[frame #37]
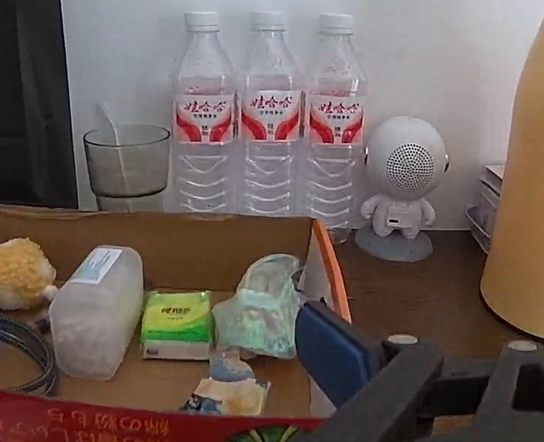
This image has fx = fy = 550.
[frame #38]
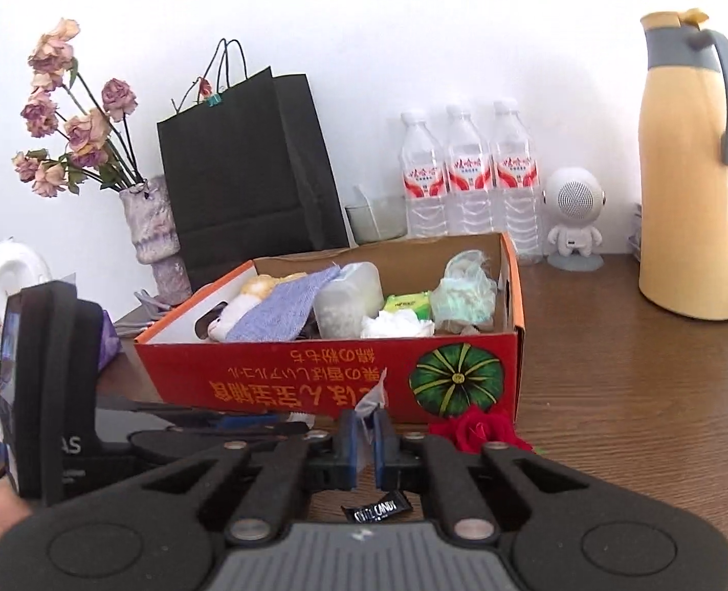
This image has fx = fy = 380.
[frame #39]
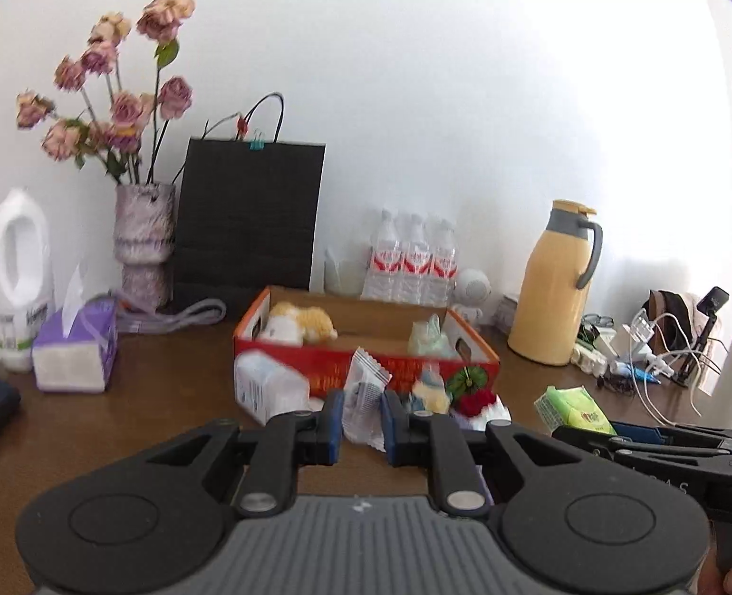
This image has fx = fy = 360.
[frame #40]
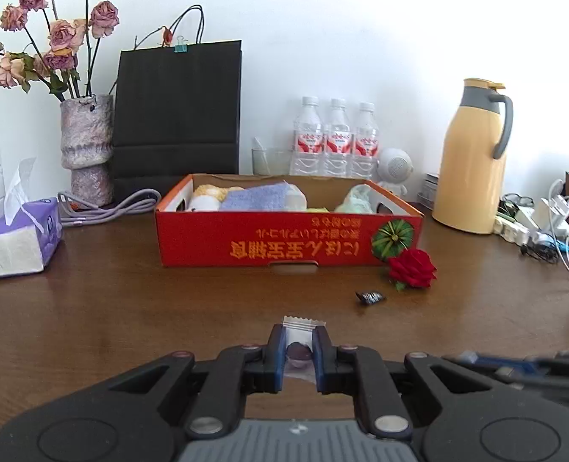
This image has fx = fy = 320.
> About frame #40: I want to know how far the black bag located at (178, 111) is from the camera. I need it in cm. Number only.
54.6
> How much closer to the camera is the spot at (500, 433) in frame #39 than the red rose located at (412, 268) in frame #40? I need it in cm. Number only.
25.4
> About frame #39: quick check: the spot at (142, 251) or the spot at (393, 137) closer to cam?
spot at (142, 251)
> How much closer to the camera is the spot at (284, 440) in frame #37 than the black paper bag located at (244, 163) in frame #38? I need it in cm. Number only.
24.8
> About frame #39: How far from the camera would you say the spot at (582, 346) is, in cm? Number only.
66.2
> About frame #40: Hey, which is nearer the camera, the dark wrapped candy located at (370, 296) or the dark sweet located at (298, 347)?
dark sweet
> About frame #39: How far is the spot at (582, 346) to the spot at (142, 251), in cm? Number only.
90.0
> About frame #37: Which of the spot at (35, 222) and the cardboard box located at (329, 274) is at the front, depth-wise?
cardboard box located at (329, 274)
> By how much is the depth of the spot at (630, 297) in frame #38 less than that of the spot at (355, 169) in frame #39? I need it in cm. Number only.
34.4
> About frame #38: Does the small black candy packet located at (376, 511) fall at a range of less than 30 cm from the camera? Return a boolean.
true
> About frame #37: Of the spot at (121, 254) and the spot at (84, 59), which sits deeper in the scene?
spot at (84, 59)
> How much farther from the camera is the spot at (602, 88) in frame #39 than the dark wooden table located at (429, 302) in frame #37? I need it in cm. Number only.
23.1
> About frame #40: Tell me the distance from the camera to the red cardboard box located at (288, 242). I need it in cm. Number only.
37.0
